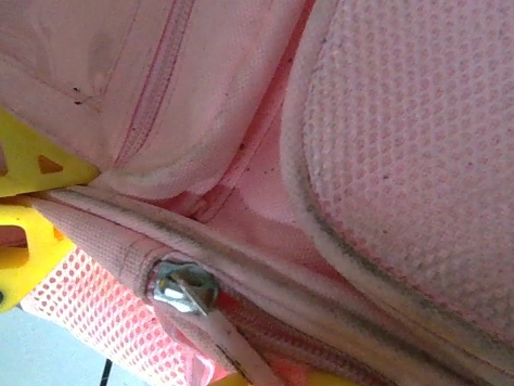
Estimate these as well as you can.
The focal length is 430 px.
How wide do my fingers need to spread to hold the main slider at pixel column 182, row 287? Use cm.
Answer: roughly 1.4 centimeters
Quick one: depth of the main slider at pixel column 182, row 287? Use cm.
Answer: roughly 8.9 centimeters
